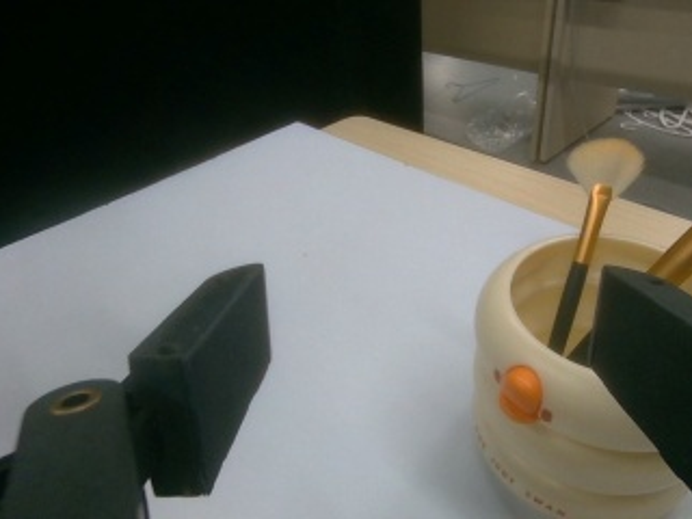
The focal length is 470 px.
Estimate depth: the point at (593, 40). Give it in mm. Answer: 1296 mm
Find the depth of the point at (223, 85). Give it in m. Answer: 0.921 m
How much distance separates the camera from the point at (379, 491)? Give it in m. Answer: 0.230 m
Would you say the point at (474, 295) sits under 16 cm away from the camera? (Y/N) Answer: N
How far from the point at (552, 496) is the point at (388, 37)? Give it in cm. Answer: 119.5 cm
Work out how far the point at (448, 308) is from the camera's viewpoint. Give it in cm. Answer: 32.0 cm
